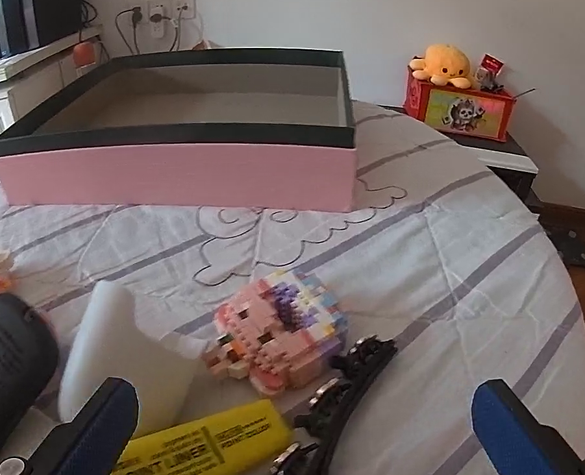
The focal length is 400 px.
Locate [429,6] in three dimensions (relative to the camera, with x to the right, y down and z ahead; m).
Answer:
(0.445, -0.778, 1.118)

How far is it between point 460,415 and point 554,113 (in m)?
1.58

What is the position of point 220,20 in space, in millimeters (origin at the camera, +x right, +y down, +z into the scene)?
(-246, -743, 1208)

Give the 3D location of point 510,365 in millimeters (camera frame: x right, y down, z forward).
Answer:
(103, 59, 163)

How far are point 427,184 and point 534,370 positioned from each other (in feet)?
0.55

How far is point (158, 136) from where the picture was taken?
0.789 ft

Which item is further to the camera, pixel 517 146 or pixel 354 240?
pixel 517 146

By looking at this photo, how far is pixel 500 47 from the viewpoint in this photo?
1.16 metres

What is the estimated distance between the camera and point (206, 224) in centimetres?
25.1

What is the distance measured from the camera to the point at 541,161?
139.8 cm

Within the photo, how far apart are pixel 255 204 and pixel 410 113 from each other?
1142mm

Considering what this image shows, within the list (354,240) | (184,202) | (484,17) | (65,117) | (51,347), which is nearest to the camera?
(51,347)

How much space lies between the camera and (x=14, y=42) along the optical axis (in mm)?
915

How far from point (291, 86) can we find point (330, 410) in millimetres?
383

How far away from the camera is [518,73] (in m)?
1.21

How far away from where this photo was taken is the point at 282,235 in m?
0.24

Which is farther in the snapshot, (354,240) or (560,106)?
(560,106)

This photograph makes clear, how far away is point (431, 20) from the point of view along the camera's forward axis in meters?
1.15

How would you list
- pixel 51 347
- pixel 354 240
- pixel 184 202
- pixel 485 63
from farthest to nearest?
pixel 485 63 > pixel 184 202 > pixel 354 240 > pixel 51 347

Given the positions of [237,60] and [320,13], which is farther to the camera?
[320,13]

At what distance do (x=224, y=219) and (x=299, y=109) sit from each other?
0.655 ft

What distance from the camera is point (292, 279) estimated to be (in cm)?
18.1

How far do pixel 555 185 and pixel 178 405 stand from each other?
1.79 metres
